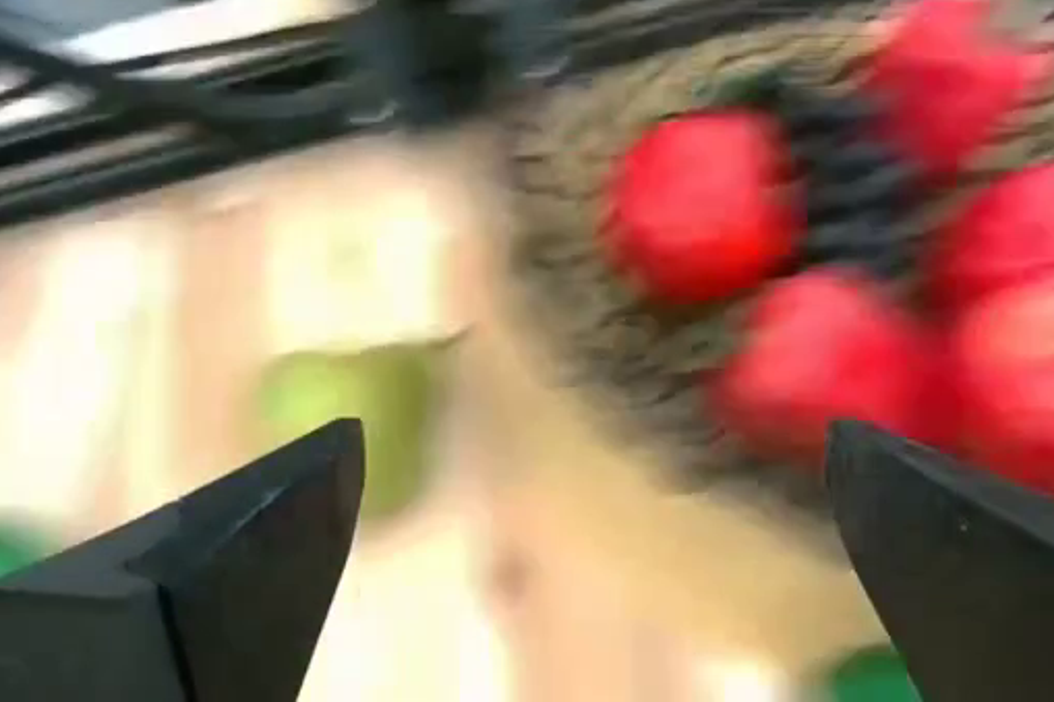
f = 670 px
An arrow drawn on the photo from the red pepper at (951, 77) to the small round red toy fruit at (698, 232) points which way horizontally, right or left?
left

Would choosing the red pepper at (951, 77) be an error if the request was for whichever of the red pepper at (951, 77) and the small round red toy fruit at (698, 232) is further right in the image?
no

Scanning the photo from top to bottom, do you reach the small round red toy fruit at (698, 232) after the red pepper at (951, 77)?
yes

